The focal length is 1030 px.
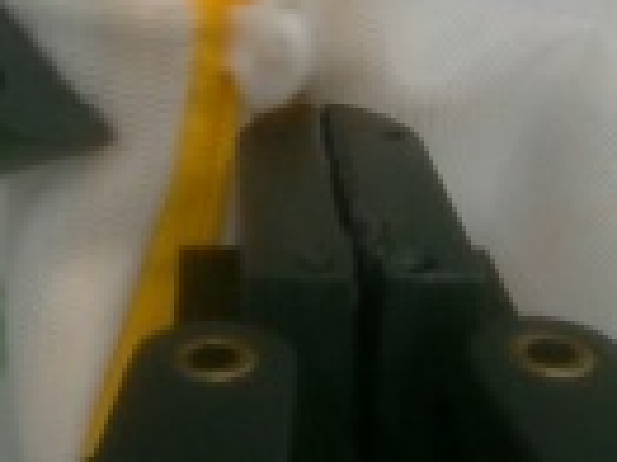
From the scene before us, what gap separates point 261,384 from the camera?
6.9 cm

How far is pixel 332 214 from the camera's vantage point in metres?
0.09

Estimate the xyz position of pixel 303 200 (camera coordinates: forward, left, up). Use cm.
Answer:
(8.8, 0.1, 0.3)

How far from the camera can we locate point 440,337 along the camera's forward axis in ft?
0.26

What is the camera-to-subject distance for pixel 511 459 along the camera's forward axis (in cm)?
6.5

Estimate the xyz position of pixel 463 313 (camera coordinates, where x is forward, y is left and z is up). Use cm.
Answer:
(7.8, -1.1, -0.6)

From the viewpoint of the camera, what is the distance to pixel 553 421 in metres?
0.07

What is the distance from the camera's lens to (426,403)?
80 millimetres

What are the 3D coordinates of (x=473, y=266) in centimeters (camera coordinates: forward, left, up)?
(7.9, -1.2, -0.2)

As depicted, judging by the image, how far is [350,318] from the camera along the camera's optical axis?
0.258 ft

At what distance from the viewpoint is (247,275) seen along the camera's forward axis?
3.04 inches

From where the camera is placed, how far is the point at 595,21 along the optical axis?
0.559 feet
